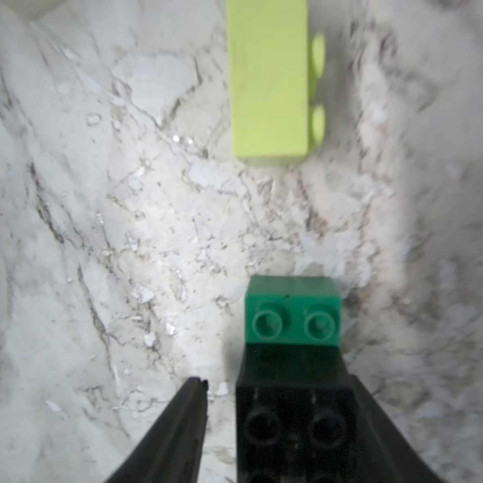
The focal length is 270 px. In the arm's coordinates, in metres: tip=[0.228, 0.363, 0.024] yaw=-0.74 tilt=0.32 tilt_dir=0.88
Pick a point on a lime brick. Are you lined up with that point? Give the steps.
Lime brick: pixel (269, 79)
Going straight down, the gripper lands at: (266, 364)
Gap right in the picture: about 0.000 m
Gap up in the picture: about 0.091 m
Picture right, in the arm's axes = (cos(yaw), sin(yaw)) = (cos(-0.74), sin(-0.74)) = (0.738, -0.674)
Picture up, in the arm's axes = (-sin(yaw), cos(yaw)) = (0.674, 0.738)
Move = gap right * picture right + gap up * picture up = 0.000 * (0.738, -0.674) + 0.091 * (0.674, 0.738) = (0.061, 0.067) m
Target = tip + move = (0.228, 0.363) + (0.061, 0.067) = (0.289, 0.430) m
Distance to move = sqrt(0.061^2 + 0.067^2) = 0.091 m
Lined up (within 0.02 m)? 0.091 >= 0.02, so no
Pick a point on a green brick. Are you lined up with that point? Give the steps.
Green brick: pixel (294, 318)
Going straight down, the gripper lands at: (266, 364)
Gap right in the picture: about 0.009 m
Gap up in the picture: about 0.027 m
Picture right, in the arm's axes = (cos(yaw), sin(yaw)) = (cos(-0.74), sin(-0.74)) = (0.738, -0.674)
Picture up, in the arm's axes = (-sin(yaw), cos(yaw)) = (0.674, 0.738)
Move = gap right * picture right + gap up * picture up = 0.009 * (0.738, -0.674) + 0.027 * (0.674, 0.738) = (0.025, 0.014) m
Target = tip + move = (0.228, 0.363) + (0.025, 0.014) = (0.253, 0.377) m
Distance to move = sqrt(0.025^2 + 0.014^2) = 0.029 m
Lined up (within 0.02 m)? 0.029 >= 0.02, so no
